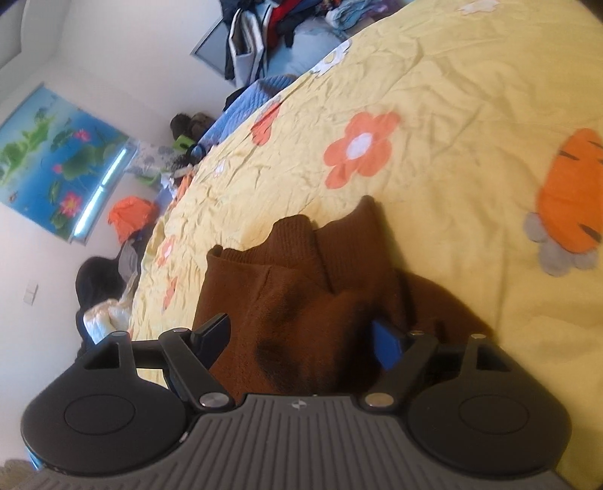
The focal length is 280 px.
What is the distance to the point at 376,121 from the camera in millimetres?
255

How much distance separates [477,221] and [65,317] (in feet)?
8.228

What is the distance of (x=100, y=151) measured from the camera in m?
2.071

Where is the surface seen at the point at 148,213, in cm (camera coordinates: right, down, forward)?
(-86.6, -22.8, 145.6)

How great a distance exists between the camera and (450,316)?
0.128 metres

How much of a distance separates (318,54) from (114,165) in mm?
2059

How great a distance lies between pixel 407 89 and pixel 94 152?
283.8 cm

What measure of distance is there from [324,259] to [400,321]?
3.02 inches

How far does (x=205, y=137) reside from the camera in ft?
3.515

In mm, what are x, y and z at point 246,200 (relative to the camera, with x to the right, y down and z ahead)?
(-79, -79, 419)

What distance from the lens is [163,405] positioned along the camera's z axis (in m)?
0.052

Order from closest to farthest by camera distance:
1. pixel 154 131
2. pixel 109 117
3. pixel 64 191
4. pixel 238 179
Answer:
1. pixel 238 179
2. pixel 64 191
3. pixel 109 117
4. pixel 154 131

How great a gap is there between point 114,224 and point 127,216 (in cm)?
11.8

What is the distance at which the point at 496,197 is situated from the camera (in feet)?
0.437

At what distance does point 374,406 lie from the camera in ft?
0.184

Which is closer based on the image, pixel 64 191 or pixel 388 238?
pixel 388 238

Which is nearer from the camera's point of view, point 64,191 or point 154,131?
point 64,191

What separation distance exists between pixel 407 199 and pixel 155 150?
275.2 centimetres

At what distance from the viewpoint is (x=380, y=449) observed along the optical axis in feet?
0.141

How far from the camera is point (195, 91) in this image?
2407 mm

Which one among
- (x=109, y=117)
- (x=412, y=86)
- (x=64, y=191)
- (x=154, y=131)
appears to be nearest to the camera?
(x=412, y=86)

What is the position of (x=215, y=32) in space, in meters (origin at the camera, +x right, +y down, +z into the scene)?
(-0.719, -1.908, 1.795)

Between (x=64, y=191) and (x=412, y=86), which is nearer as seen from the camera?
(x=412, y=86)
